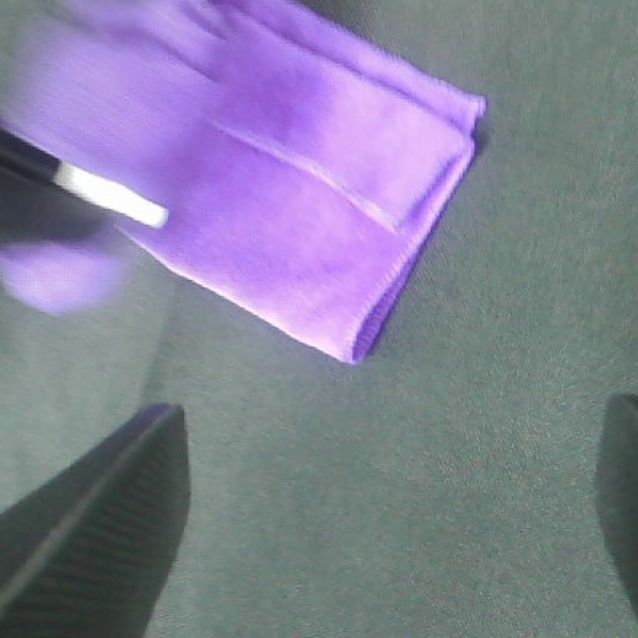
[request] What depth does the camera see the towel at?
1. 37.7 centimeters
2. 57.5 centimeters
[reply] 1. 37.7 centimeters
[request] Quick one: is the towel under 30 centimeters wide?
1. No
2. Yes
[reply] 2. Yes
